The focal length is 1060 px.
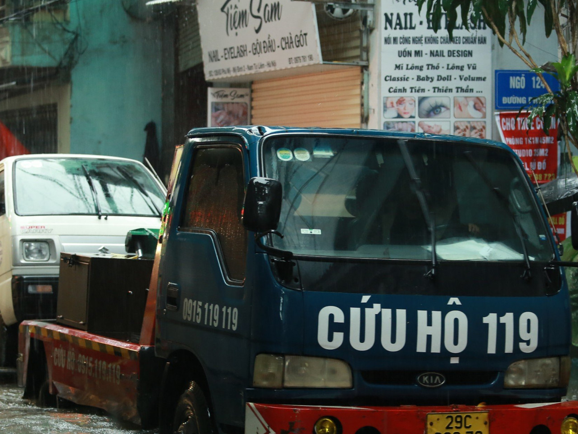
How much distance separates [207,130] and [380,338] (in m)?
1.69

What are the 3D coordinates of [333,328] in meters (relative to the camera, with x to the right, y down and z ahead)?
(0.22, 0.54, 5.14)

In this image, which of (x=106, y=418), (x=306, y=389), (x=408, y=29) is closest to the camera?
(x=306, y=389)

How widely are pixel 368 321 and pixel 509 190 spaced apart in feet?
3.93

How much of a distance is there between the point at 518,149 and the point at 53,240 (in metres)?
5.58

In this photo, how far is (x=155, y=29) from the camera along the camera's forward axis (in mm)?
19561

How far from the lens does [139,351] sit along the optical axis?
21.2ft

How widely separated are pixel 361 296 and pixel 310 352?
372 millimetres

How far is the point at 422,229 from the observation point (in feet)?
18.0

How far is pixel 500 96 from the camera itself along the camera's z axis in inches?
493

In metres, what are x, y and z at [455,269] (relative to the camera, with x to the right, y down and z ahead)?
(0.84, 0.26, 5.36)

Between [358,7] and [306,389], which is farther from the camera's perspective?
[358,7]

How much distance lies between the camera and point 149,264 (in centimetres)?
750

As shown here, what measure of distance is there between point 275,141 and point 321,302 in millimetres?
943

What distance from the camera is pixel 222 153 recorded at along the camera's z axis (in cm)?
590

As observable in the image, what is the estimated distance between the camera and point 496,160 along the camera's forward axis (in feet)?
19.2

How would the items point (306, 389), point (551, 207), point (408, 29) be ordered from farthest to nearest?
1. point (408, 29)
2. point (551, 207)
3. point (306, 389)

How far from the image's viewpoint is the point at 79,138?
19.1 m

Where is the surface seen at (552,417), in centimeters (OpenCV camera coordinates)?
(133, 101, 533)

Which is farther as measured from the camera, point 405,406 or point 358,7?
point 358,7

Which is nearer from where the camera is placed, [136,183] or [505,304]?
[505,304]

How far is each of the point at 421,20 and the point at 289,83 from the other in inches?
111

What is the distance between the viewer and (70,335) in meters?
7.56
